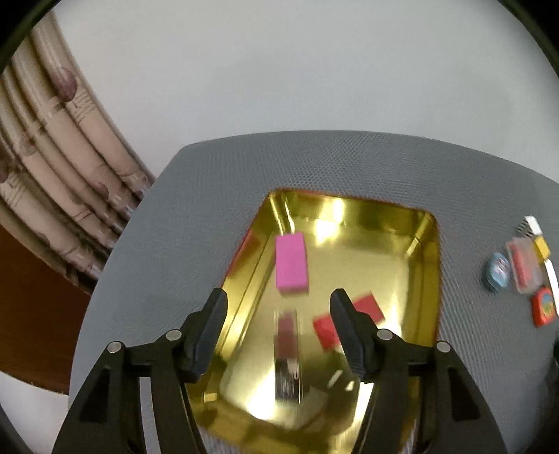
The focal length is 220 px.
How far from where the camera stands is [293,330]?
0.17 metres

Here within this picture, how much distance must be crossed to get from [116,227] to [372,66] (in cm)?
80.8

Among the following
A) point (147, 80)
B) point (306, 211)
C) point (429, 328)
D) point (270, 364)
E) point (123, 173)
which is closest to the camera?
point (429, 328)

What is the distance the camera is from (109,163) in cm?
49.1

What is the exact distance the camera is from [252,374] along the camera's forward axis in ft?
0.57

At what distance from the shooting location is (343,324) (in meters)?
0.09

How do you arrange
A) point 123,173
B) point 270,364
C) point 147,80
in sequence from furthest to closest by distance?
point 123,173, point 147,80, point 270,364

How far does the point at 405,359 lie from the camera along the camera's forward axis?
0.189 feet

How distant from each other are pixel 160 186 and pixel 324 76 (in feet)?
1.24

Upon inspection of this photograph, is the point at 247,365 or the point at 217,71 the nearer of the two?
the point at 247,365

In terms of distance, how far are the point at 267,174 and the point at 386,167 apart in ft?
0.59

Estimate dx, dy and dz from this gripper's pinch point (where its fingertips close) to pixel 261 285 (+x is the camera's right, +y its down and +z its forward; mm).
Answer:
(-19, 18, 92)

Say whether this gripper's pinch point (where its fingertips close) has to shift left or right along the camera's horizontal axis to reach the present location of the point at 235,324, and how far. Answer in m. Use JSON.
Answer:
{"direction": "left", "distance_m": 0.043}

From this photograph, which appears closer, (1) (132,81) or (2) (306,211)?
(2) (306,211)

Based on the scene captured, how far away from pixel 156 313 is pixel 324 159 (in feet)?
1.07

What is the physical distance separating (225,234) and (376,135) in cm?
29.5

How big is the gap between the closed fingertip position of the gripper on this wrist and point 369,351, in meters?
0.07

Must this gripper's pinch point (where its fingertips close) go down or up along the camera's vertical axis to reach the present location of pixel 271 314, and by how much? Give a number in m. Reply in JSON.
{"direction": "down", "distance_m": 0.044}

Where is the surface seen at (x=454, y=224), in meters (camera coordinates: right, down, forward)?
(0.213, -0.013, 0.197)

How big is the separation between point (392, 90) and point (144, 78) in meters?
0.50

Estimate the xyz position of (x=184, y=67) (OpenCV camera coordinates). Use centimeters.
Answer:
(-18.1, -32.2, 29.0)

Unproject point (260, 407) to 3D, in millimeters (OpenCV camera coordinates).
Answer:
(-17, 160, 153)

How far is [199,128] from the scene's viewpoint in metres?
0.42

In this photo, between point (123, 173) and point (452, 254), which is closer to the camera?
point (452, 254)

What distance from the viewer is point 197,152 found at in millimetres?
431

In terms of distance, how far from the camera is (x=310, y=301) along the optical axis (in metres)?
0.20

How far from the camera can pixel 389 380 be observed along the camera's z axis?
0.162 feet
